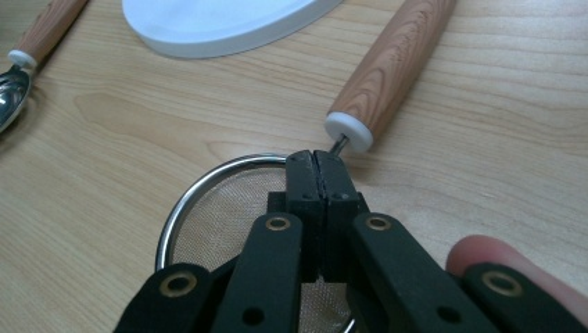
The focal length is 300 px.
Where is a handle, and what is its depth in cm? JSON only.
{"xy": [366, 104], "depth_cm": 11.8}
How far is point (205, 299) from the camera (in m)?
0.054
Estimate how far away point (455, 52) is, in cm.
14.4
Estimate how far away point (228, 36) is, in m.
0.179
